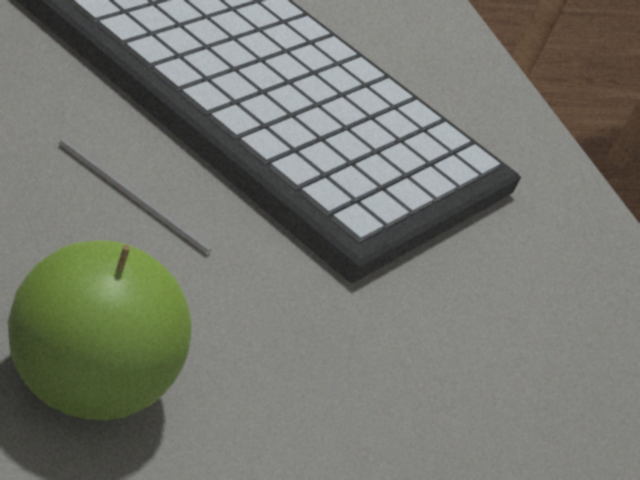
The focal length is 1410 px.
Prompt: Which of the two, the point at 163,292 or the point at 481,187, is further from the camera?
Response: The point at 481,187

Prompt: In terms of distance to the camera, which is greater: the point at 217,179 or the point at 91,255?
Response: The point at 217,179

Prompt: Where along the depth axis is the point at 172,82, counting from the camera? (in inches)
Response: 25.3 inches

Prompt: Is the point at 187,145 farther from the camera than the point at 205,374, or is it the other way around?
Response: The point at 187,145

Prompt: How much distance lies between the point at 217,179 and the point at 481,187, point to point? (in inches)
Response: 5.0 inches

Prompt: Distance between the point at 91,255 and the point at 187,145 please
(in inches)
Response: 6.6 inches

